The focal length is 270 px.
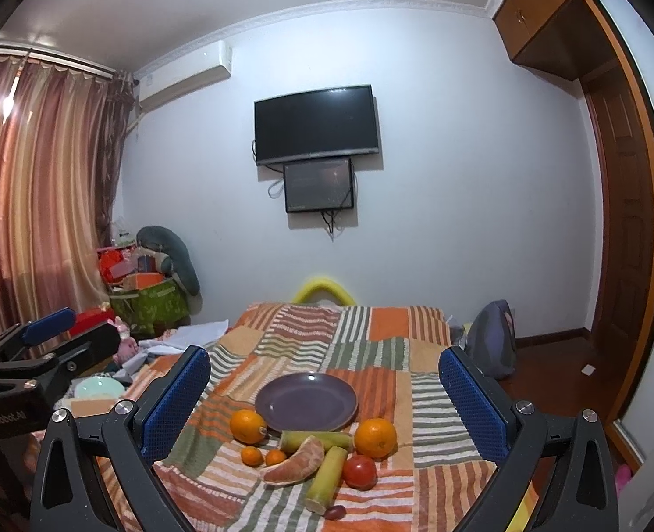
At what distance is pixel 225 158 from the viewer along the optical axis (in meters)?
1.597

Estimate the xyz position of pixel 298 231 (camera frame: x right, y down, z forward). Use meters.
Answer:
(-0.169, -0.203, 1.609)

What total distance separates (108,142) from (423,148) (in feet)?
7.614

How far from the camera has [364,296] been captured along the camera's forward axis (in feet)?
5.302

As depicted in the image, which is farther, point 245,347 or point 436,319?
point 436,319

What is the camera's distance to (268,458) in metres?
0.313

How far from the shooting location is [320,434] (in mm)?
353

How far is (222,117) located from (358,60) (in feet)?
3.188

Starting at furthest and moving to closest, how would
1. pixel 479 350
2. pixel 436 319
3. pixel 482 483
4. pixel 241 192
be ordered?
pixel 241 192 > pixel 479 350 > pixel 436 319 > pixel 482 483

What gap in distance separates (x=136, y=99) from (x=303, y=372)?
258.3 cm

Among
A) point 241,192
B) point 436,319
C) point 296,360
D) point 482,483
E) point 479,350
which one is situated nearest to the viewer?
point 482,483

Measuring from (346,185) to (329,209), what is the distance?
0.163 metres

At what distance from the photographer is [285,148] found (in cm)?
145.3

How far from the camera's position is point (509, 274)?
1.437m

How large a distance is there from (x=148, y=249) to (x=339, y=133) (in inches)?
57.90

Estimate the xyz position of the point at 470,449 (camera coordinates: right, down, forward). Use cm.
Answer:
(22.8, 28.5, 31.0)

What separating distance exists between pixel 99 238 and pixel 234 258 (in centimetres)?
120.7

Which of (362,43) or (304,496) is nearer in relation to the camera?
(304,496)

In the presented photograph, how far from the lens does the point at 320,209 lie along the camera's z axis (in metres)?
1.502

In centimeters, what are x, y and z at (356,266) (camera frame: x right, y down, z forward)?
(17.1, 0.4, 159.1)

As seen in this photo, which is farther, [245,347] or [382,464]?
[245,347]

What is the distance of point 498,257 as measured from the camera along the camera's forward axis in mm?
1434

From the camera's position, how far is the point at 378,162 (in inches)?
57.43
